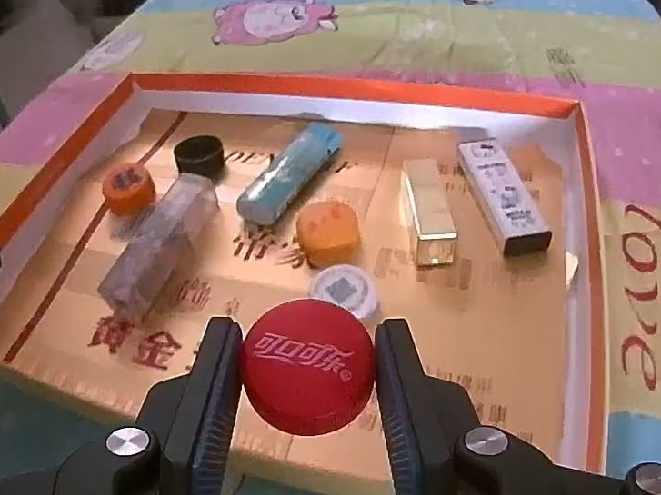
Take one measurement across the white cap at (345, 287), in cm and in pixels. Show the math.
True size: about 2.9 cm
Edges: (317, 274), (377, 302)
Apparent size = sqrt((377 - 317)^2 + (302 - 274)^2) = 66 px
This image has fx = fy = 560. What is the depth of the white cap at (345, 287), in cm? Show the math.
Depth = focal length * true size / apparent size = 560 * 2.9 / 66 = 24.6 cm
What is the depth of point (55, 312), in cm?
26.0
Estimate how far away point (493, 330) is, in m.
0.227
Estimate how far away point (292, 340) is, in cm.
11.8
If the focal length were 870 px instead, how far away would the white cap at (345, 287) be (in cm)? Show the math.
Depth = focal length * true size / apparent size = 870 * 2.9 / 66 = 38.2 cm
